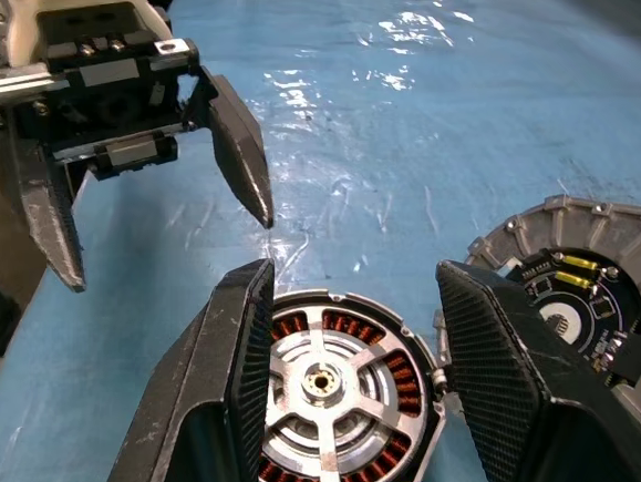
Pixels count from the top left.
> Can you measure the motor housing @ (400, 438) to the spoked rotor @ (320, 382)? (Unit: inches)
1.4 in
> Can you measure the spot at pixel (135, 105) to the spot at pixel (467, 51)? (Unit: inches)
17.7 in
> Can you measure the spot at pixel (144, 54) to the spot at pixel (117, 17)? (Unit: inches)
0.7 in
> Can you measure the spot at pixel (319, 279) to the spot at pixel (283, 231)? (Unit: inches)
1.8 in
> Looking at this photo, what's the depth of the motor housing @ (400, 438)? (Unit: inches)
6.3 in
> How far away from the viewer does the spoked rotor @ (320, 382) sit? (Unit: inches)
6.8 in
